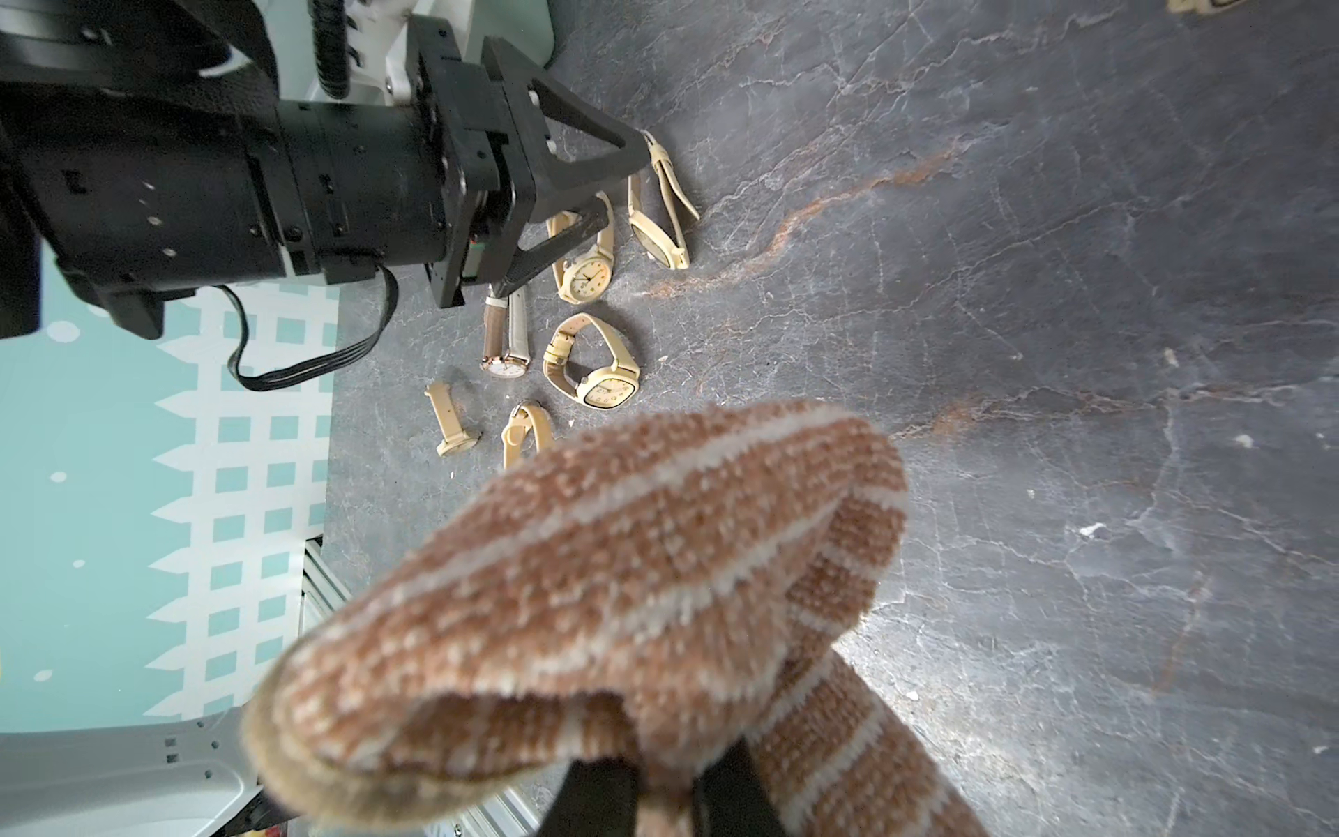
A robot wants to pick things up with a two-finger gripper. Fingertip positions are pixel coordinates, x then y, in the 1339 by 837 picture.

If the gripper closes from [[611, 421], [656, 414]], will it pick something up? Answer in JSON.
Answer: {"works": false, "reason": "misses"}

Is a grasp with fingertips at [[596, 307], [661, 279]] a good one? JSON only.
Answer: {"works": false, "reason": "slips"}

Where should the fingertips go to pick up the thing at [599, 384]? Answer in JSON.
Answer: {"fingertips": [[605, 362], [650, 350]]}

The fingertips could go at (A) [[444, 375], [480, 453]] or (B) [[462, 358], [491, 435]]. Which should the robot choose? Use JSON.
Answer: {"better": "A", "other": "misses"}

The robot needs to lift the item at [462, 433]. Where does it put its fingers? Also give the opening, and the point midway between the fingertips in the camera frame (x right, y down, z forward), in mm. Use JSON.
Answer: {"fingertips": [[451, 373], [476, 451]], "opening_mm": 74, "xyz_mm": [-170, 4, 408]}

